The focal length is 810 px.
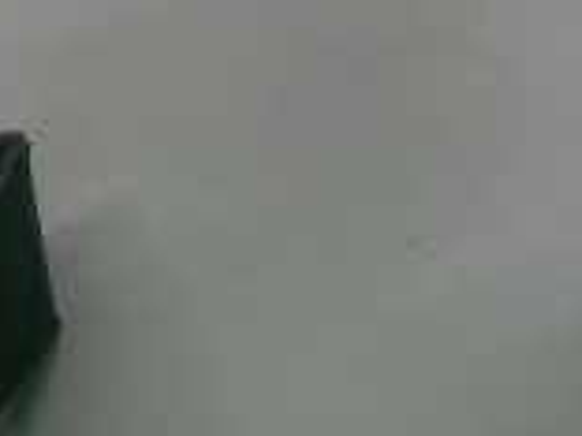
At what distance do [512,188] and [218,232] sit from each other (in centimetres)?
3.9

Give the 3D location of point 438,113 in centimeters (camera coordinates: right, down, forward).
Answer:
(2.0, -1.4, 10.8)

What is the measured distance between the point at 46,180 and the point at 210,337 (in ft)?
0.102

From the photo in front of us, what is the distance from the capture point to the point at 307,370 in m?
0.099

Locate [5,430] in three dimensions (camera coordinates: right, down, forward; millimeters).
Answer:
(-33, 25, 101)

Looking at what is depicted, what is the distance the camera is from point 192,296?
10.4 centimetres

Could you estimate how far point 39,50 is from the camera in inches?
4.63

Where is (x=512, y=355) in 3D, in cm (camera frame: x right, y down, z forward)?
(2.7, 1.7, 9.7)

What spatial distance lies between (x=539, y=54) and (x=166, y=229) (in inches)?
2.20

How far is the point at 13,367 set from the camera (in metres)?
0.085

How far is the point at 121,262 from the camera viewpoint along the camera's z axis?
0.349ft

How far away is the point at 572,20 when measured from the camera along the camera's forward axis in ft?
0.362

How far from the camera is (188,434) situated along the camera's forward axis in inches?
3.88

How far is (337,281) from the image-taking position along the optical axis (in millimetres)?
102

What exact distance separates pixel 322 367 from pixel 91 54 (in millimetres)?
55

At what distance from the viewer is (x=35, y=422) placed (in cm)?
10.1
